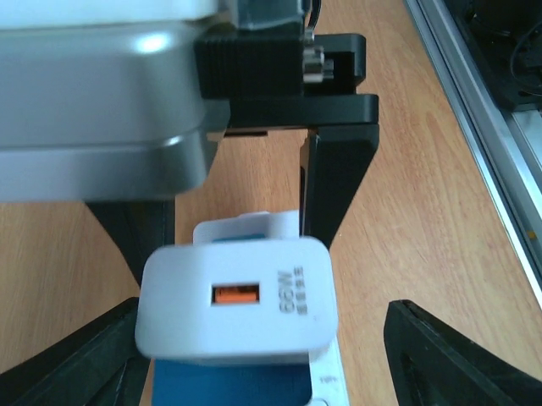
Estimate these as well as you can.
the spot at (x=506, y=256) distance to camera:
224 mm
measured depth of the spot at (x=318, y=189):
111 mm
the spot at (x=453, y=299) depth value:
214 mm
the spot at (x=335, y=275) distance from lens:
224 mm
